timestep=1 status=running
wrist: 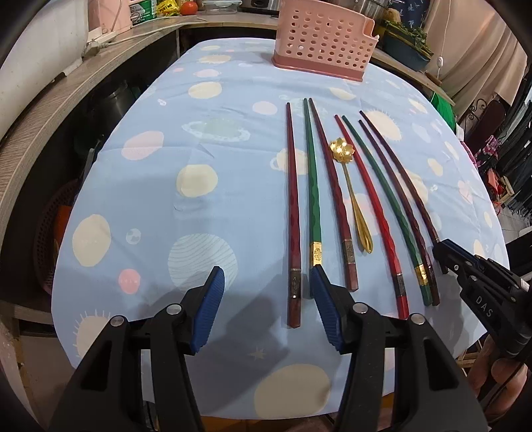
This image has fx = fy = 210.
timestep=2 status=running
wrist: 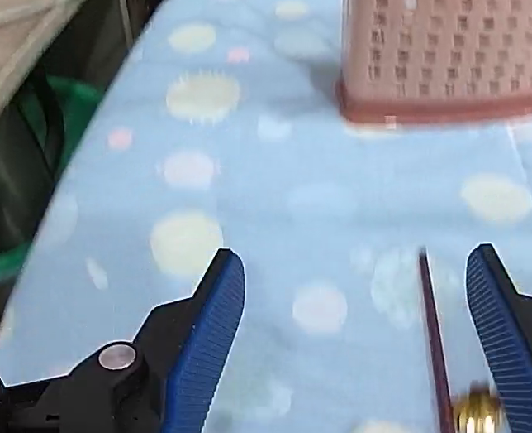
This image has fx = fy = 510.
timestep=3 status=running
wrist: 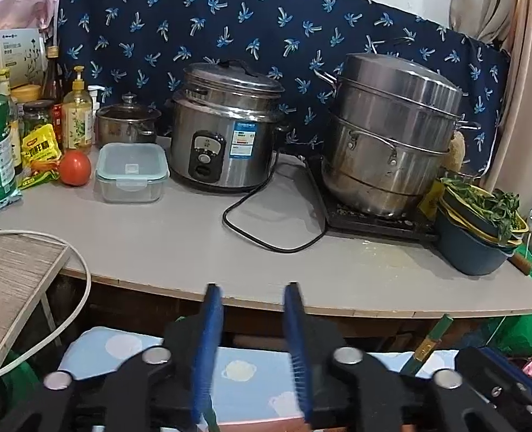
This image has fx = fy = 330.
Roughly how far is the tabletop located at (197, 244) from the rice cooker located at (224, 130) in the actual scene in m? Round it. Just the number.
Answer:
0.24
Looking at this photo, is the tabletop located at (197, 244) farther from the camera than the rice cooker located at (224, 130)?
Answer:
no
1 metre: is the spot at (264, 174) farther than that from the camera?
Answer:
no
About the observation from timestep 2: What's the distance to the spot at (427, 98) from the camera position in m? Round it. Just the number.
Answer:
0.35
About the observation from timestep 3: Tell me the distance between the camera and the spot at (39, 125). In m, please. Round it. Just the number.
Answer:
0.63
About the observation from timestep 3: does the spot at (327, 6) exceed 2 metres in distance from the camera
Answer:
no
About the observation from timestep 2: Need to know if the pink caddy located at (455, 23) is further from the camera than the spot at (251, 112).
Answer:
no
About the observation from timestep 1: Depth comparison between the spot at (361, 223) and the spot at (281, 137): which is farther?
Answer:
spot at (281, 137)
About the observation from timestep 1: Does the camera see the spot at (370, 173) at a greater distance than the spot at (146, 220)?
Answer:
yes
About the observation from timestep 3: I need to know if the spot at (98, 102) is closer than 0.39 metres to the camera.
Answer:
no
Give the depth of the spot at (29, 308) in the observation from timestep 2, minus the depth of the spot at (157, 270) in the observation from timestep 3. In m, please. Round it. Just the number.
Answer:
-0.19
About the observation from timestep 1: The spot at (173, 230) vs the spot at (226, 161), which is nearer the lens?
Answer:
spot at (173, 230)
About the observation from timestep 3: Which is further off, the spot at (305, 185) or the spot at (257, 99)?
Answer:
spot at (305, 185)
